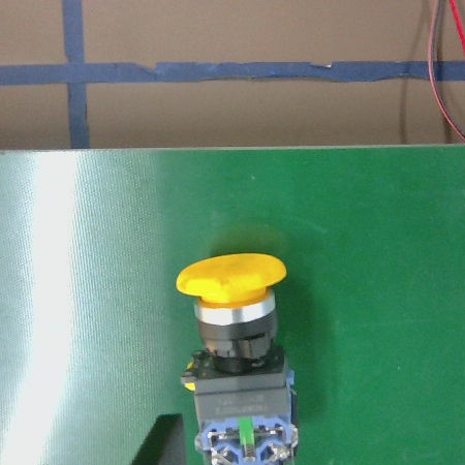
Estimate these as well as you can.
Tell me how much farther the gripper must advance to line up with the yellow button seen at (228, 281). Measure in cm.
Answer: 0.9 cm
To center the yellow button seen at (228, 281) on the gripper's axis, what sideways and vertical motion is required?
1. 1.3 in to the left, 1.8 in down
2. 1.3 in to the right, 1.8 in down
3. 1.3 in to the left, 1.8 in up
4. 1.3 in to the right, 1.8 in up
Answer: 3.
